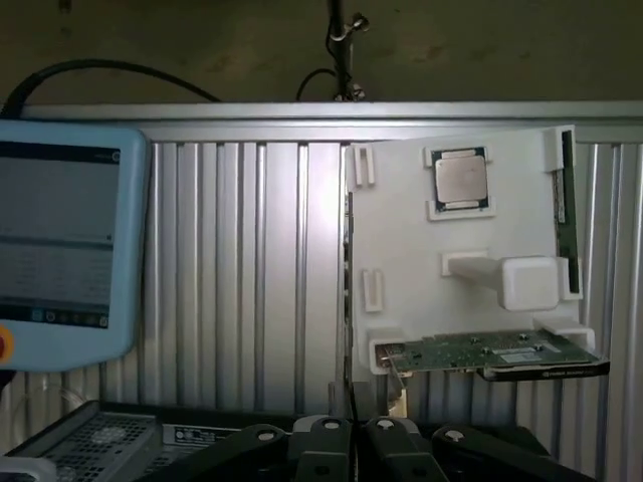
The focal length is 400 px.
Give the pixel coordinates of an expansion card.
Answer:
[482, 353]

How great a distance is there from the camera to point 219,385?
38.2 cm

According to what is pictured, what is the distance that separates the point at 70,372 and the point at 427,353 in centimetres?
34.6

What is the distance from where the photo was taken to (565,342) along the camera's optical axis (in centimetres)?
30.8

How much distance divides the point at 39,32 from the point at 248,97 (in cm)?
73.9

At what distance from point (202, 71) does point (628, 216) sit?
4.020ft

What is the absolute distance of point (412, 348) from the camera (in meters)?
0.318

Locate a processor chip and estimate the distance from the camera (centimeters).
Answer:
[460, 179], 33.6 centimeters

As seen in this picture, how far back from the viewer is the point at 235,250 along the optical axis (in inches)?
14.76

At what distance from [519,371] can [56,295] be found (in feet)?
1.294

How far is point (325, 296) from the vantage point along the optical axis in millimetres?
372

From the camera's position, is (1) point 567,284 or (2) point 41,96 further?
(2) point 41,96

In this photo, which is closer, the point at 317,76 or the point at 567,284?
the point at 567,284

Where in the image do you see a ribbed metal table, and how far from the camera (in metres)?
(241, 261), 0.378 metres

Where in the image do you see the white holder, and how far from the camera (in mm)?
[402,261], 356 mm

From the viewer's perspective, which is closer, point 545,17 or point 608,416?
point 608,416

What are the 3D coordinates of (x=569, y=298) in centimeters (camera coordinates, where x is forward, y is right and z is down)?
(32.5, 20.6, 4.4)

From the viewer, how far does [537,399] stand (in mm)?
360

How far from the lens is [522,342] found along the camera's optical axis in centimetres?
31.3

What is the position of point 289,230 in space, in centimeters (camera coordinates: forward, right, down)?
(37.1, -2.9, -1.4)

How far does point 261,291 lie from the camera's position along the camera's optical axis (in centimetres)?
37.8
